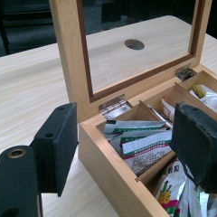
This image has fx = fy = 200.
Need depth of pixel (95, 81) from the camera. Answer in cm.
~20.7 cm.
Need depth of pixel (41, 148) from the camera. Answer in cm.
~7.1 cm.
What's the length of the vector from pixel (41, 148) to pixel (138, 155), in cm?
~13.2 cm.
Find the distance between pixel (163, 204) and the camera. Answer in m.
~0.172 m.
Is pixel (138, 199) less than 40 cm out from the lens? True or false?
True.
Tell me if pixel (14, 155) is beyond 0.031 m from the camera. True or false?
True.
